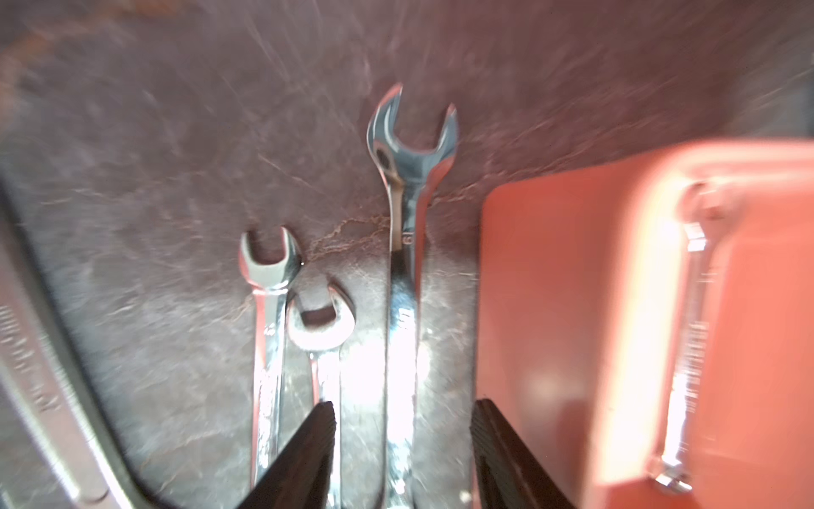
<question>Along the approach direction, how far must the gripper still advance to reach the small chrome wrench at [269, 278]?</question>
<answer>4.6 cm.</answer>
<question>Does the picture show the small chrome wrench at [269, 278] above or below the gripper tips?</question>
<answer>Above.</answer>
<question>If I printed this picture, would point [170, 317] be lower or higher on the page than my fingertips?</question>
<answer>Higher.</answer>
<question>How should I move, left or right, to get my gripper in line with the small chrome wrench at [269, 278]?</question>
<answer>Left.</answer>
